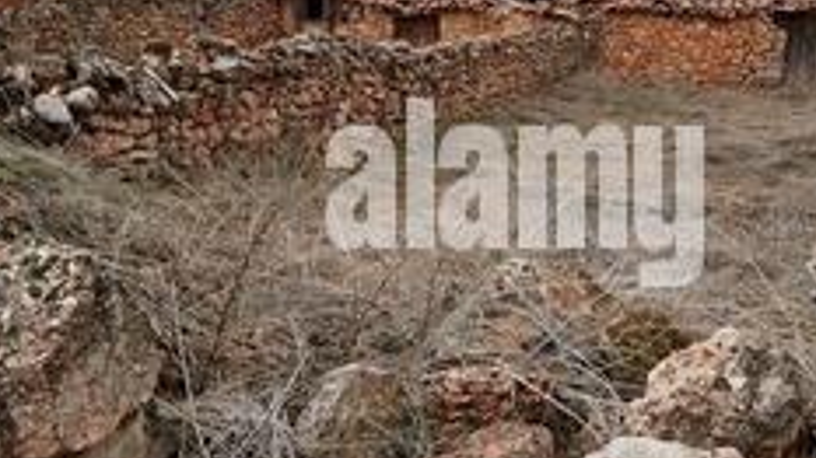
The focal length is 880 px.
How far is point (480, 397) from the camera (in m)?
2.61
